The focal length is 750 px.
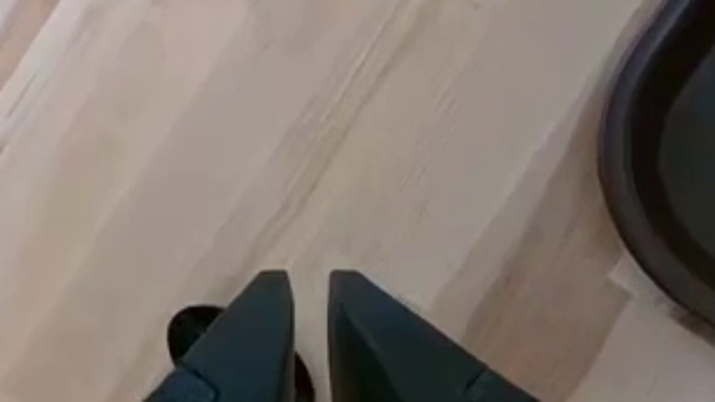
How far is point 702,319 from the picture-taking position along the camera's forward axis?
27.7 centimetres

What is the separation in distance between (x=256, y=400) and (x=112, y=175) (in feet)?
0.921

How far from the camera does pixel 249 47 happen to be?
1.063 ft

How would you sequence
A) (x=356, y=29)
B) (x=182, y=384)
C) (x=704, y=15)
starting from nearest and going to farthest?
(x=182, y=384)
(x=704, y=15)
(x=356, y=29)

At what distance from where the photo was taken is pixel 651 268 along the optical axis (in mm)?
280

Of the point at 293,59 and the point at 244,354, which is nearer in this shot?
the point at 244,354

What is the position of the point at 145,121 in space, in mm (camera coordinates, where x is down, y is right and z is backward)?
(-36, -96, -329)

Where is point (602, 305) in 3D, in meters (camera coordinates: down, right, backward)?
(0.037, 0.086, -0.286)

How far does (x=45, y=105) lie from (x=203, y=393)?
0.308 metres

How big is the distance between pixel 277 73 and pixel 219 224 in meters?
0.069

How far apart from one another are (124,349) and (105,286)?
0.095 feet

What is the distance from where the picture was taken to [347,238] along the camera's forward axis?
30.6 centimetres

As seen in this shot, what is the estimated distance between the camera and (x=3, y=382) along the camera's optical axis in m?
0.325

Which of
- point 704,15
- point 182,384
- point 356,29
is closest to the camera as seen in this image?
point 182,384

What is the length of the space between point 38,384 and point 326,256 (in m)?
0.143

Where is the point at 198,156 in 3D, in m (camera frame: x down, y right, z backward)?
(-0.019, -0.070, -0.322)

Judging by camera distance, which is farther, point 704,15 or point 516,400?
point 704,15

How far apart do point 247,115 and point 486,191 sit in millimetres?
104

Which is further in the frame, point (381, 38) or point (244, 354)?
point (381, 38)

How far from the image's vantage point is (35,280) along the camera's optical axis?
32.9 cm

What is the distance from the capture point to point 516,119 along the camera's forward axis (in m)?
0.300

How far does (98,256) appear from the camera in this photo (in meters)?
0.324

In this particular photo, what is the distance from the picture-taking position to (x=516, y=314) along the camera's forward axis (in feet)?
0.953
